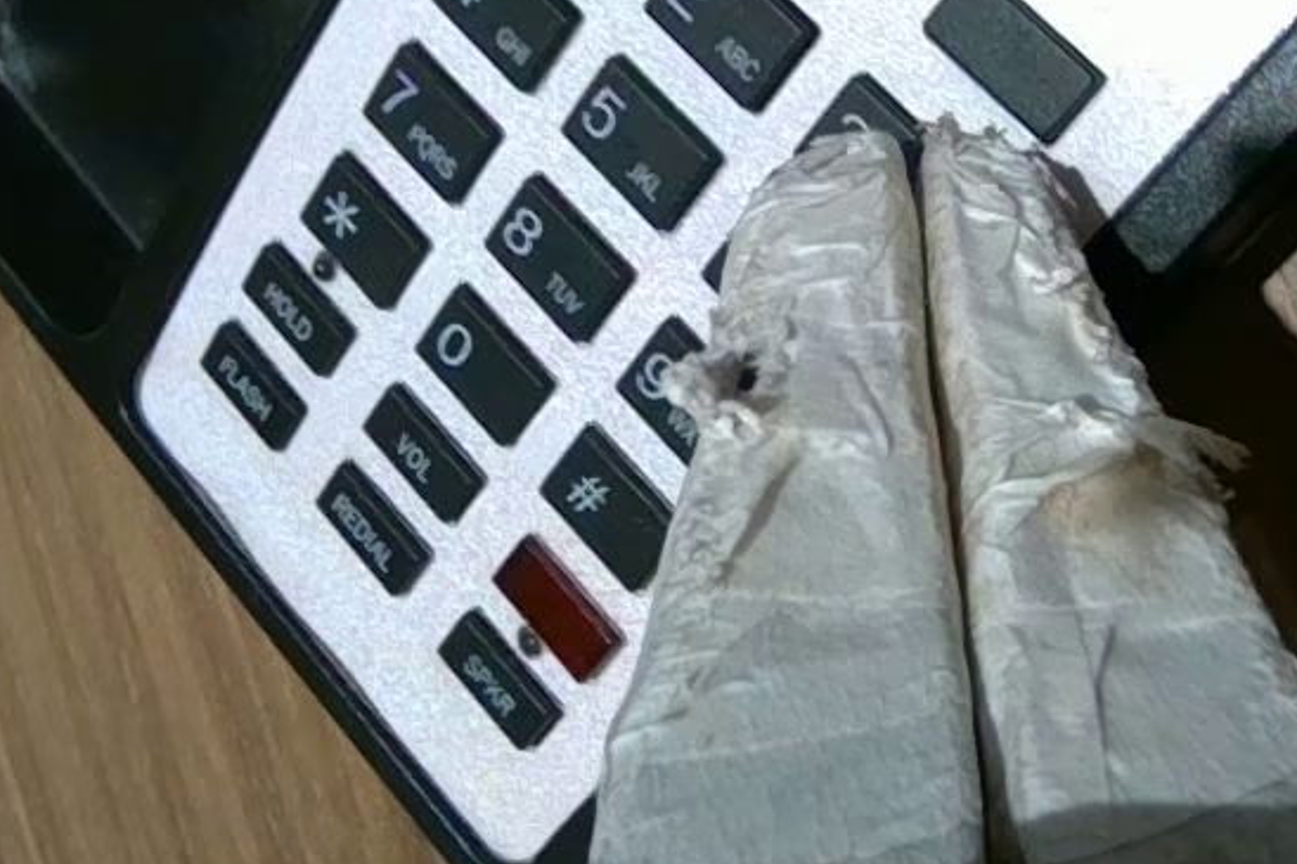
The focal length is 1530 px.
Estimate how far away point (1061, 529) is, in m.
0.089
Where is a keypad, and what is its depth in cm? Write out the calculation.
Pixel: (630, 129)
Edge pixels: (588, 91), (695, 198)
Size in pixels = √((695 - 588)² + (198 - 91)²) = 151 px
Physical size ≈ 1.6 cm
Depth = focal length · physical size / size in pixels = 1530 · 1.6 / 151 = 16.2 cm
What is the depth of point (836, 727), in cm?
7.8
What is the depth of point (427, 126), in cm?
16.9
